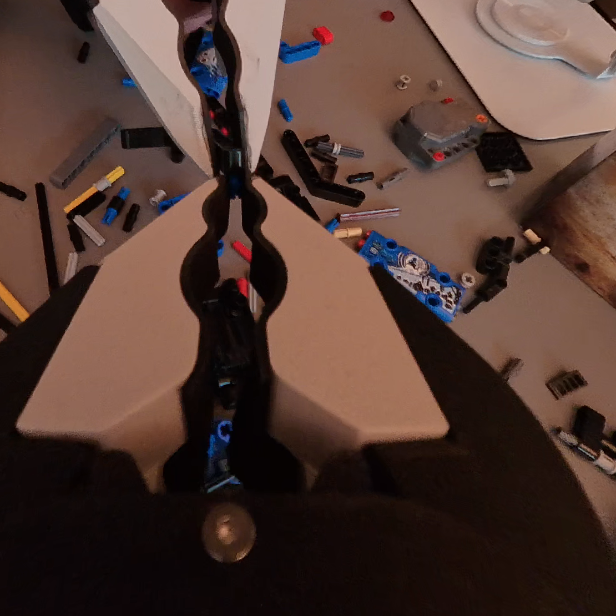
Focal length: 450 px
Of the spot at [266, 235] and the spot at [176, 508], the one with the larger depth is the spot at [266, 235].
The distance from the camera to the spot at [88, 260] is 8.3 inches.
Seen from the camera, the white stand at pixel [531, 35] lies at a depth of 13.8 inches.
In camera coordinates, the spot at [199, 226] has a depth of 4.0 inches.
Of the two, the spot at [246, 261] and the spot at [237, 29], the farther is the spot at [246, 261].
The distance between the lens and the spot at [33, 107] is 9.1 inches.
